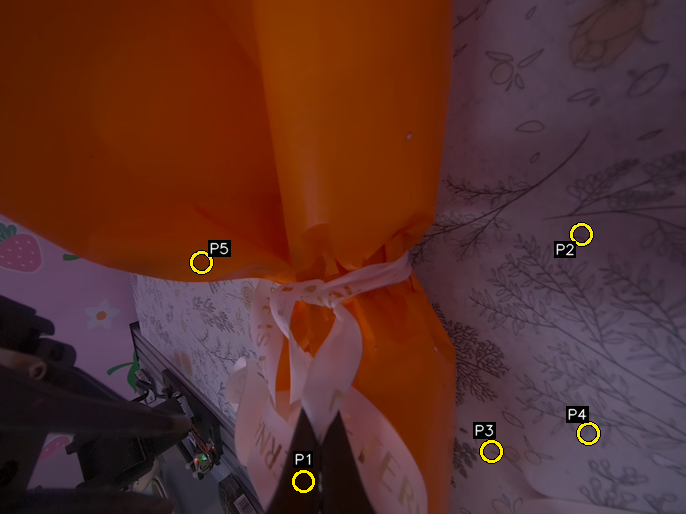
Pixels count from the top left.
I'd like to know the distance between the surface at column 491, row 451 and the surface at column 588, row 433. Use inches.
1.8 inches.
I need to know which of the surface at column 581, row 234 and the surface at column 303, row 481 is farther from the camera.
The surface at column 581, row 234.
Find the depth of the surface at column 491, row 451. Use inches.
6.1 inches.
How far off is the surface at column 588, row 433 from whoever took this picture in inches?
5.0 inches.
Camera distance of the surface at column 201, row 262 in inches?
4.8 inches.
